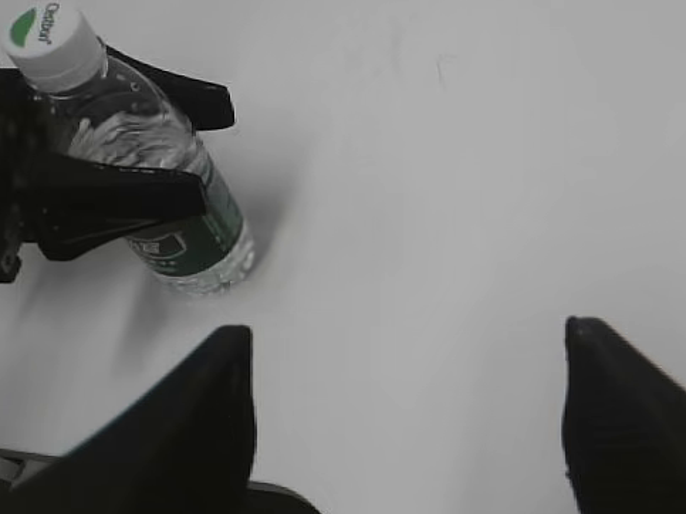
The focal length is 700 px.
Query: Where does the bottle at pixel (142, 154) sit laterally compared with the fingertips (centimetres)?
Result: Best guess: 12.0 centimetres to the left.
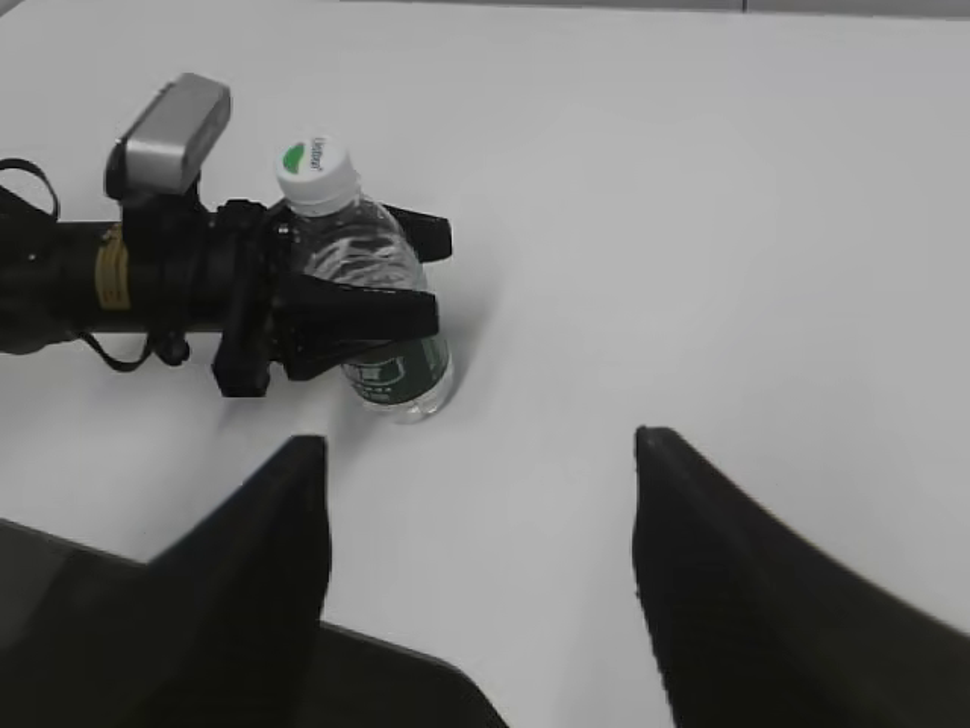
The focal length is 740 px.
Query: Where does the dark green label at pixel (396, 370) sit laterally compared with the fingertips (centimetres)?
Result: Best guess: 3.9 centimetres to the left.
